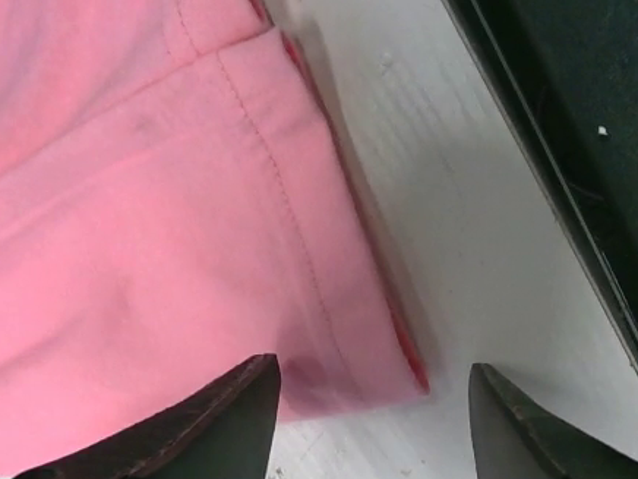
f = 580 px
[request] Measure the sideways offset of the pink t-shirt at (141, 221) from the jaws. Give it in centimeters. Tell me briefly.
[reply] 6.8 centimeters left, more or less.
[request] How far forward is the pink t-shirt, measured from the fingertips along where the gripper points in centimeters? Tell me briefly.
[reply] Something like 4.2 centimeters.
